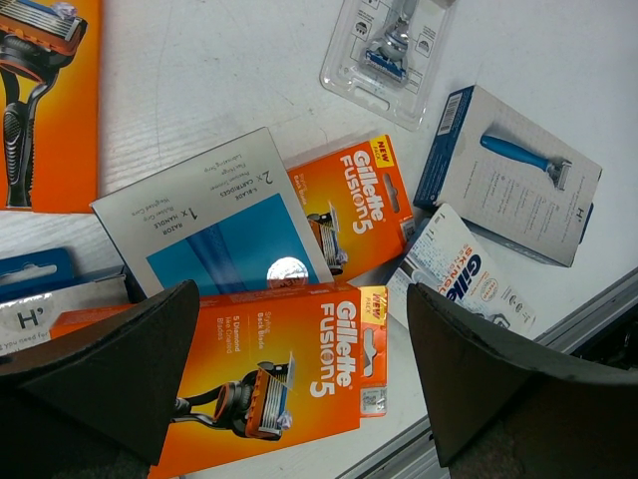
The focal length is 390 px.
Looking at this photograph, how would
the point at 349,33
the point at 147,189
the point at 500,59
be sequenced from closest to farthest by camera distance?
the point at 147,189 < the point at 349,33 < the point at 500,59

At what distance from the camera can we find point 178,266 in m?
0.234

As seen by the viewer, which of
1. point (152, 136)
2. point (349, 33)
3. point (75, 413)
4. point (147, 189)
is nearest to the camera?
point (75, 413)

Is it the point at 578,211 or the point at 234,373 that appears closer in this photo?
the point at 234,373

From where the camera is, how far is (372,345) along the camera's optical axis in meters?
0.270

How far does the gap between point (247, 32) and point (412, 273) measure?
0.228 meters

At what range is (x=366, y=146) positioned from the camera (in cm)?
31.5

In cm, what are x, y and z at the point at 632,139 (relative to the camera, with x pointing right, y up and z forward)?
(38.5, 12.8, 47.2)

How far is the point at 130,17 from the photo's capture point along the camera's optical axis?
26.3 centimetres

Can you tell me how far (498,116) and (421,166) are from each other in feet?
0.261

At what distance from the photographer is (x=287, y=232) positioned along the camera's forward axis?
25.6 centimetres

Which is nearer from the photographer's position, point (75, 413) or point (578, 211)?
point (75, 413)

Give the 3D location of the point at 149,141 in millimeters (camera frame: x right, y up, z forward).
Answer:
(-119, 73, 276)

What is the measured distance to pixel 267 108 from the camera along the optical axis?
0.998 ft

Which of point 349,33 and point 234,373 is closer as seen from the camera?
point 234,373

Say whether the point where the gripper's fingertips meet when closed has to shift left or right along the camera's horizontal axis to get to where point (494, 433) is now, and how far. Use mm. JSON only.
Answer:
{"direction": "right", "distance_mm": 40}

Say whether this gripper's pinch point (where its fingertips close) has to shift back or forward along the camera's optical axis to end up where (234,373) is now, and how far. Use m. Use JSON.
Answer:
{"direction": "forward", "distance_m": 0.082}

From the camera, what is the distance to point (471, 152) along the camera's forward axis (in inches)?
13.34

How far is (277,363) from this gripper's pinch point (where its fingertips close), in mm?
109

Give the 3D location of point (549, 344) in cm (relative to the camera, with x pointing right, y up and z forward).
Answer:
(27.4, -11.9, 45.7)

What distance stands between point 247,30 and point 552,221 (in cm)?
33.1

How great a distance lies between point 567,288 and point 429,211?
0.762 ft

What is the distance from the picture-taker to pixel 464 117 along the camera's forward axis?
334 mm

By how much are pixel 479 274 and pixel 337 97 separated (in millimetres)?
207

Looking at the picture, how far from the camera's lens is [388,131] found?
1.133ft

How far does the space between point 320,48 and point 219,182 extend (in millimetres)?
156

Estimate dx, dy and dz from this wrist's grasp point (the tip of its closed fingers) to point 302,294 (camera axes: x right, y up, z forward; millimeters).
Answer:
(-4, -14, 95)
